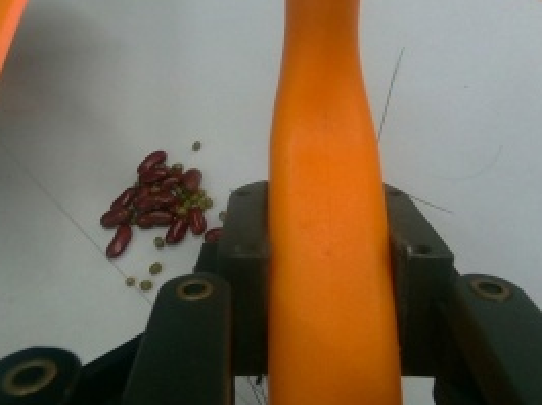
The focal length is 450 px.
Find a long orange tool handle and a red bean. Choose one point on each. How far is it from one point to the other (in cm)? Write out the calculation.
Long orange tool handle: at (334, 350), depth ≈ 7.2 cm
Red bean: at (121, 240), depth ≈ 20.6 cm
Difference in the image plane ≈ 8.1 cm
Depth difference = 20.6 - 7.2 = 13.4 cm
Total distance = √(difference in the image plane² + depth difference²) = √(8.1² + 13.4²) = 15.7 cm
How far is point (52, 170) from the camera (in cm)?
23.2
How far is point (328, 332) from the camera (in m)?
0.07
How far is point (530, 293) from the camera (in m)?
0.19
